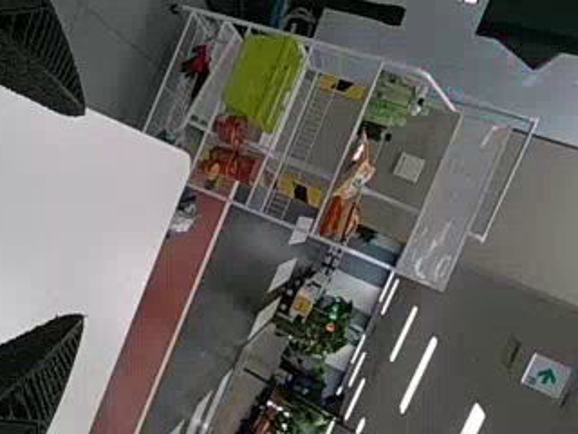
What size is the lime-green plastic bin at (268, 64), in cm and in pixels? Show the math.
True size ≈ 32.9 cm
Opposite edges: (247, 116), (278, 37)
Apparent size = √((278 − 247)² + (116 − 37)²) = 85 px
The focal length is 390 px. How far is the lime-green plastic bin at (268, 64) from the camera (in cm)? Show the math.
Distance from the camera = focal length × true size ÷ apparent size = 390 × 32.9 ÷ 85 = 151.0 cm
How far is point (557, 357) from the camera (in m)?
2.888
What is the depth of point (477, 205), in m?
1.574
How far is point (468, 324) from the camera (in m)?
4.926
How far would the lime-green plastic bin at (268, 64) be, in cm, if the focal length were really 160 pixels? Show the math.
Distance from the camera = focal length × true size ÷ apparent size = 160 × 32.9 ÷ 85 = 61.9 cm
